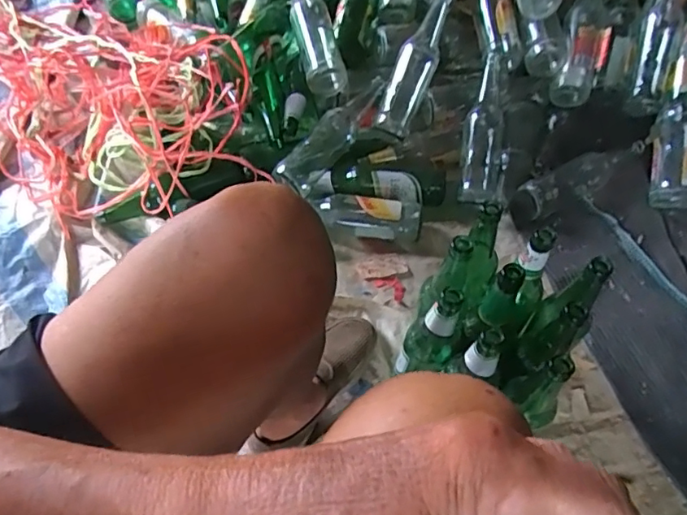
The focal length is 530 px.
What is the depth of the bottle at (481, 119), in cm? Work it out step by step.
Edges: (488, 53), (479, 205)
Actual span ≈ 27.6 cm
Span in pixels = √((488 − 479)² + (205 − 53)²) = 152 px
Distance from the camera = focal length × actual span / span in pixels = 530 × 27.6 / 152 = 96.2 cm
